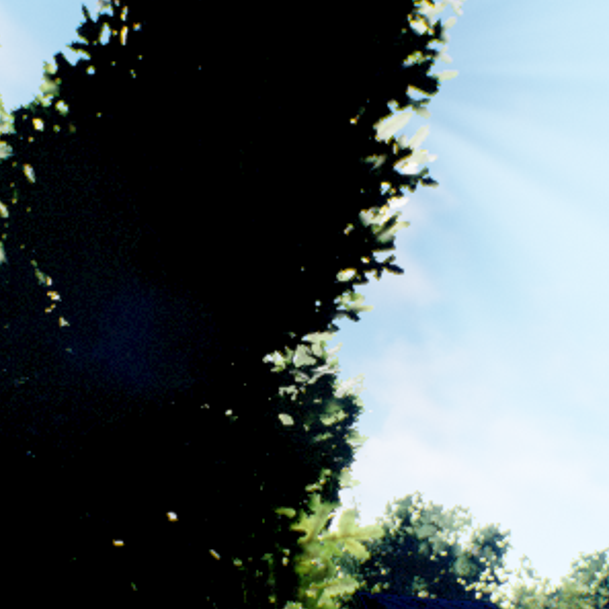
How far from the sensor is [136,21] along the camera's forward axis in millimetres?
9049

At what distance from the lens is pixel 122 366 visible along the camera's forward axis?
5.50 metres

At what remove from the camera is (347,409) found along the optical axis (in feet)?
181

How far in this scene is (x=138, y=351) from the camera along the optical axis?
5.01 meters
